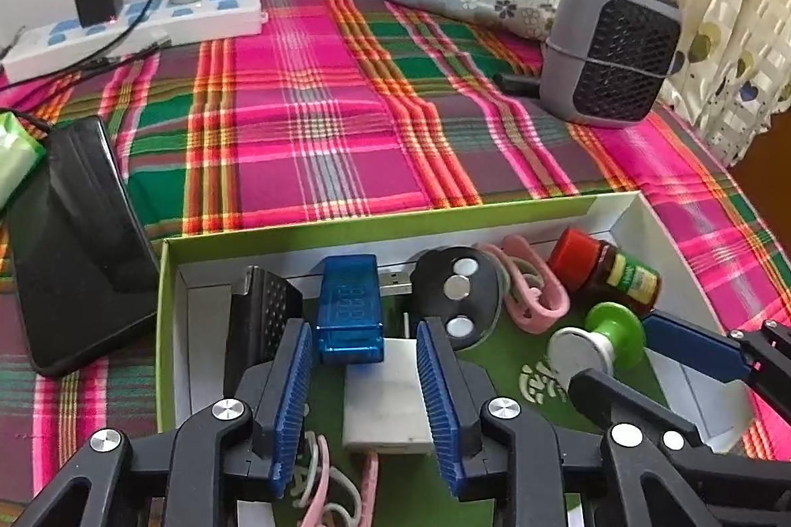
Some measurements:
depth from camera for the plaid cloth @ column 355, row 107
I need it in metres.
I'd say 0.253 m.
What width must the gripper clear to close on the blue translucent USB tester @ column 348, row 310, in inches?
0.8 in
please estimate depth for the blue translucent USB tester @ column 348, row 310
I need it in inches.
Roughly 5.3 in.
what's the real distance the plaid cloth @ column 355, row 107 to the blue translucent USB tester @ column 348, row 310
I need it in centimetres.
roughly 15.6 cm
